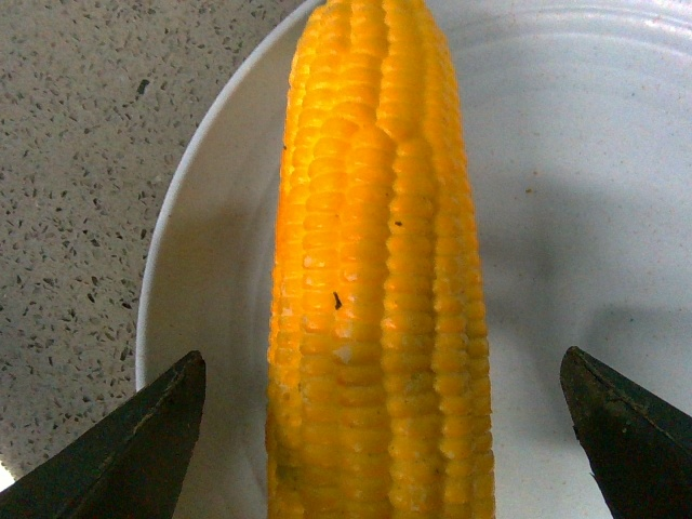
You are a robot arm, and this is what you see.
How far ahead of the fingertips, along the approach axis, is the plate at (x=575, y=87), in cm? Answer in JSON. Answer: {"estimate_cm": 5.3}
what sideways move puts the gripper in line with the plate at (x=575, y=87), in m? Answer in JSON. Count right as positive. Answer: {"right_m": 0.056}
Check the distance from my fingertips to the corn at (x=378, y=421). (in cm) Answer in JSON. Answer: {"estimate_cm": 3.1}
